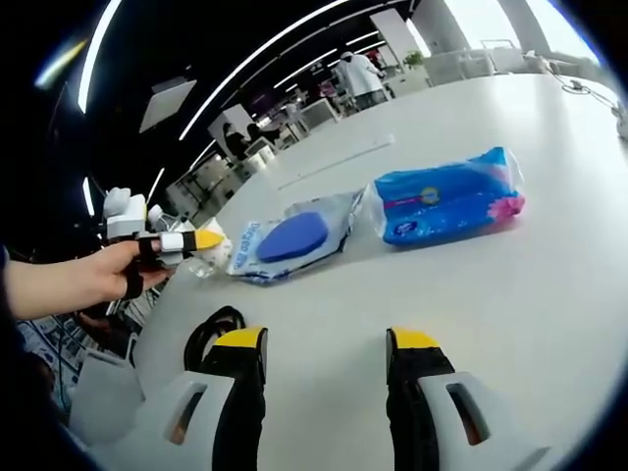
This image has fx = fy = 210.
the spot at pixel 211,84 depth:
2.80 m
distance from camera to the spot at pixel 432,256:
0.15 m
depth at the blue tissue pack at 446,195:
0.16 m
